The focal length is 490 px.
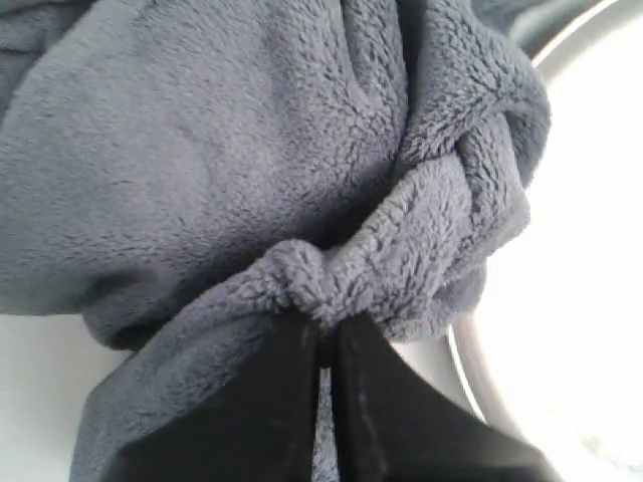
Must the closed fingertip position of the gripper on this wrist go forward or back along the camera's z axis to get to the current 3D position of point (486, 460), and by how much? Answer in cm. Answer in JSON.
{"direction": "back", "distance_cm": 6.7}

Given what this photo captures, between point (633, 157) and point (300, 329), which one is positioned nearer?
point (300, 329)

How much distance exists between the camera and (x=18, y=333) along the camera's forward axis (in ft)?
0.818

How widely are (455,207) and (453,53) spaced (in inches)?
1.57

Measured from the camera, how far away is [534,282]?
0.224 metres

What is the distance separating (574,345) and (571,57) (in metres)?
0.126

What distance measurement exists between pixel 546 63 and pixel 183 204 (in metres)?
0.157

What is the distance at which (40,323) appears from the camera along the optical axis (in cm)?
24.7

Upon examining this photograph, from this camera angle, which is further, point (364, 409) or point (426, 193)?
point (426, 193)

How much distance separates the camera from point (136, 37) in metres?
0.148

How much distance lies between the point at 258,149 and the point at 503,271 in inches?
5.37

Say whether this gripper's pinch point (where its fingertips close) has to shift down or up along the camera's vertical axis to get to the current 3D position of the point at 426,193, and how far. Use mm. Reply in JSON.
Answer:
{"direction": "up", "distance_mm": 40}

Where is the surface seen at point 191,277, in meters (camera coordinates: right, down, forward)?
(-0.039, 0.017, 0.150)

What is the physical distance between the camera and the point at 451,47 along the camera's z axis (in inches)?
5.08

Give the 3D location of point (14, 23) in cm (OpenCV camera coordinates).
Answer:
(-12.0, -7.8, 19.6)

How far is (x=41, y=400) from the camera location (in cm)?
25.4

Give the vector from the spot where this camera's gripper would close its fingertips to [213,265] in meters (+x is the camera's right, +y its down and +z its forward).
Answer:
(-0.034, -0.020, 0.029)

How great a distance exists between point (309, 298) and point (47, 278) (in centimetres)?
9.6

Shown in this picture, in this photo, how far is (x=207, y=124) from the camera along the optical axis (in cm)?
14.4

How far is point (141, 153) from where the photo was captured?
0.146 meters

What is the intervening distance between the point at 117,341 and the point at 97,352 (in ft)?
0.300

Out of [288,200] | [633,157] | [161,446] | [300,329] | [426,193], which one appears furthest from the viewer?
[633,157]

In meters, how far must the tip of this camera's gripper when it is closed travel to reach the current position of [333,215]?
0.045

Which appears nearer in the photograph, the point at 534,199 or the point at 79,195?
the point at 79,195

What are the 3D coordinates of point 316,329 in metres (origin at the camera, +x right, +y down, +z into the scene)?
(-0.001, 0.022, 0.100)

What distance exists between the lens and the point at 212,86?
144 millimetres

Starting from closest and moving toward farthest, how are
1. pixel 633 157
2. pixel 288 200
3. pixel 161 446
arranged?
pixel 161 446
pixel 288 200
pixel 633 157
